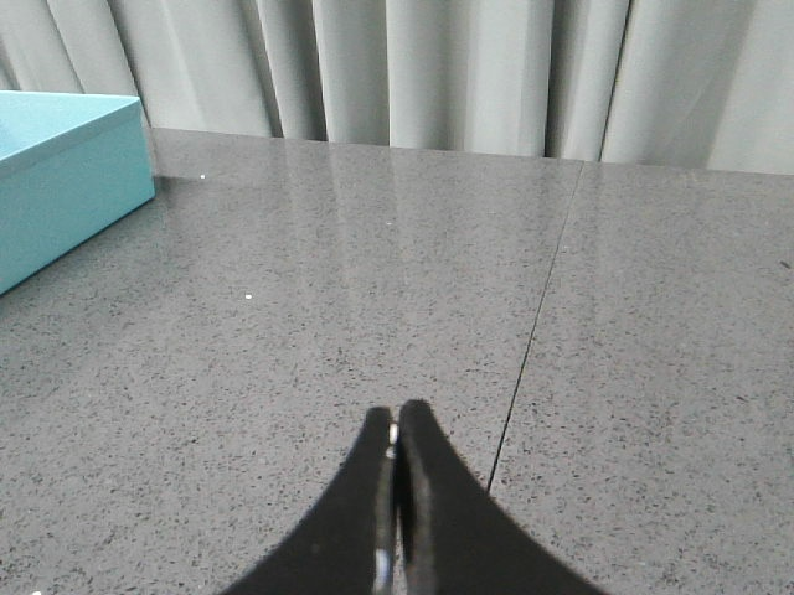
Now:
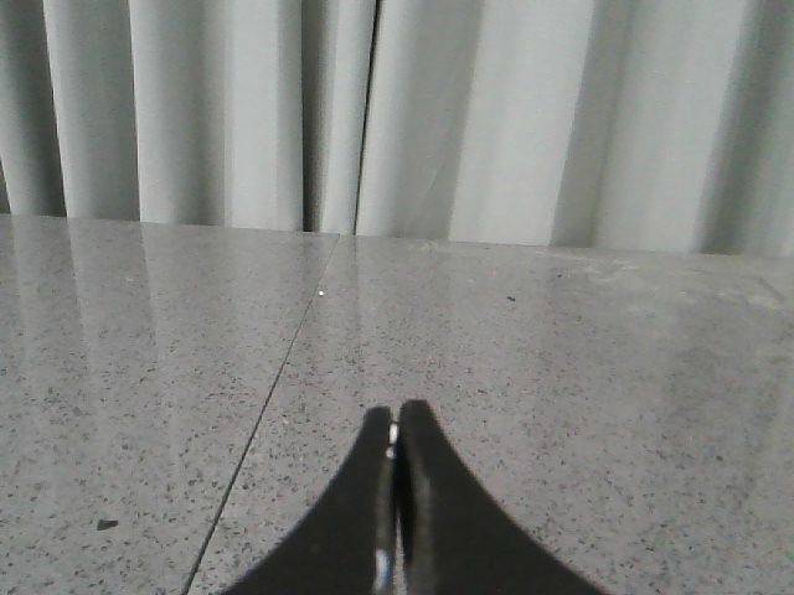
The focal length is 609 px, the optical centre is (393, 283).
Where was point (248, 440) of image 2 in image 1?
[503, 429]
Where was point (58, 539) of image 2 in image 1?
hidden
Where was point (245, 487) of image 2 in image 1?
[503, 482]
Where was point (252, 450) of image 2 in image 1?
[507, 441]
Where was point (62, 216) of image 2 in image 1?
[325, 141]
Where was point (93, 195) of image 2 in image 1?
[349, 119]
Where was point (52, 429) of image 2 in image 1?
[346, 394]
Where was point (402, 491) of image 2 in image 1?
on the gripper
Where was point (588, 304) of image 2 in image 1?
out of view
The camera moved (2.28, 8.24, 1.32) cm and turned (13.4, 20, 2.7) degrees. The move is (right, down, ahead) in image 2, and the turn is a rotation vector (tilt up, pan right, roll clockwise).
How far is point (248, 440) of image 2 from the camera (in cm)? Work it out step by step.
In image 1: (503, 429)
Lens distortion: small
Without the rotation = (503, 429) rotated by (-13.4, -20, -2.7) degrees = (299, 591)
Parallax in y = 591 - 440 = 151 px
Pixels from centre = 591 - 283 = 308 px
Depth = (focal length * move down - pixels from centre * move ahead) / parallax = (609 * 8.24 - 308 * 1.32) / 151 = (5018.16 - 406.56) / 151 = 4611.6 / 151 = 30.5 cm
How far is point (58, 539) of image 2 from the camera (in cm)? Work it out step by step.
In image 1: hidden, so can't triangulate
Depth by eye ≈ 23.8 cm
